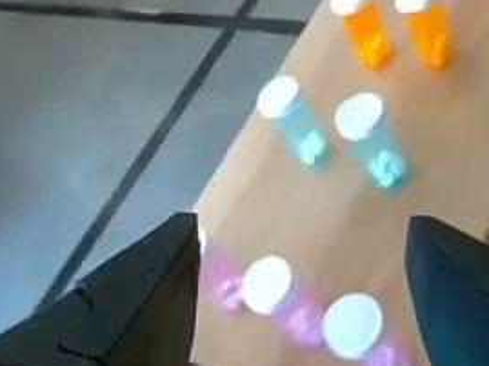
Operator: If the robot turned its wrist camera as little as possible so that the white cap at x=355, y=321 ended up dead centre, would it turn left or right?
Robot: right
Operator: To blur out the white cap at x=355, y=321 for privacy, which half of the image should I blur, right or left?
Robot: right
